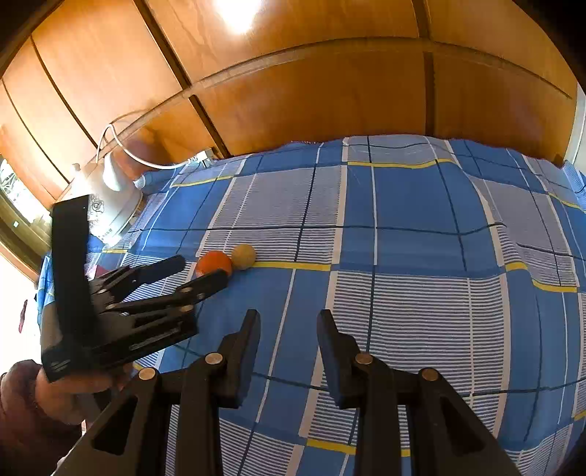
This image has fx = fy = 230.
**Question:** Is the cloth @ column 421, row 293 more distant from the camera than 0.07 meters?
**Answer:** Yes

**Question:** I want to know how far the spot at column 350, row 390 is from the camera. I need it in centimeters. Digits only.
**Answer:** 6.6

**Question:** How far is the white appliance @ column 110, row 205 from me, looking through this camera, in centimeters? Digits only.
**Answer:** 33.2

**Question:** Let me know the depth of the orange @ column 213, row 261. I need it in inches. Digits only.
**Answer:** 8.5

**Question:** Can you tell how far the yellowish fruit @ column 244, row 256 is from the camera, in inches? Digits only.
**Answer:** 9.0

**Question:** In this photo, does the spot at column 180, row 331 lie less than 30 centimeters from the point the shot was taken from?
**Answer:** Yes

